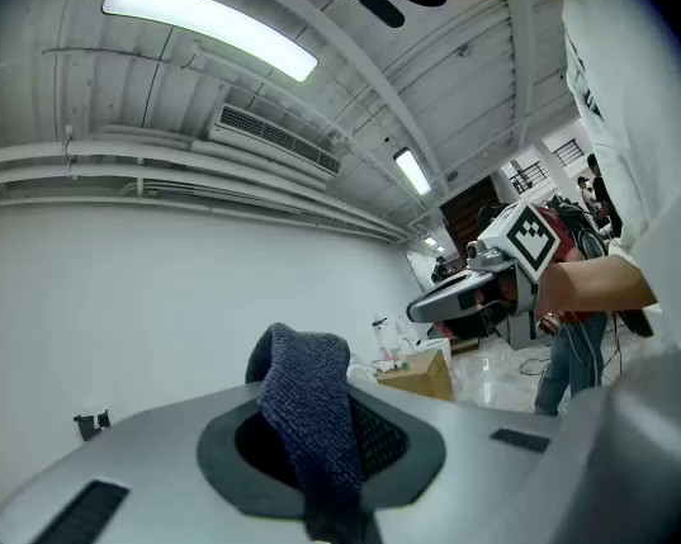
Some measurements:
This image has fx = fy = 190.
> What's the z-distance of the spot at pixel 440,127 from the camera?
2.00 m from the camera.
> What's the z-distance of the cloth near 313,412 from the camera?
0.06 m from the camera.
> What's the z-distance of the spot at pixel 208,209 from the camera?
1.37 m from the camera.
> What's the z-distance of the spot at pixel 410,331 from the camera?
3.15 m from the camera.
> What's the z-distance of the spot at pixel 466,241 from the camera?
4.30 m from the camera.
> What's the z-distance of the spot at pixel 252,175 from the camera?
1.35 m from the camera.
> Distance of the spot at pixel 269,143 from the lens?
1.27 m, roughly.
> how far apart the cloth near 313,412 and the spot at pixel 208,209
The distance is about 1.81 m.
